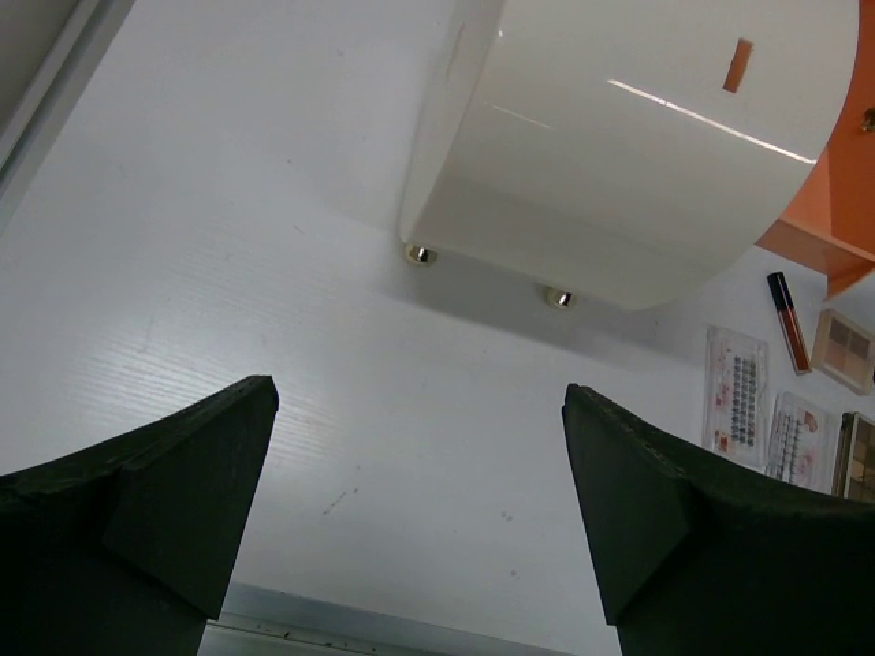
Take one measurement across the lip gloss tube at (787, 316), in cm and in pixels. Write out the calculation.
Physical size: about 10.2 cm
Opposite edges: (775, 274), (804, 373)
Size in pixels = sqrt((804 - 775)^2 + (373 - 274)^2) = 103 px
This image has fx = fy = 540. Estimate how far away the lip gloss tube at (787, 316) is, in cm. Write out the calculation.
Depth = focal length * physical size / size in pixels = 540 * 10.2 / 103 = 53.5 cm
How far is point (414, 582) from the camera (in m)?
0.372
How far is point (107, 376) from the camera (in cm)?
34.6
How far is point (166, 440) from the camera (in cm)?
9.4
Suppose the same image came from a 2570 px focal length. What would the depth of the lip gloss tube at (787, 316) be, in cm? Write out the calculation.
Depth = focal length * physical size / size in pixels = 2570 * 10.2 / 103 = 254.5 cm
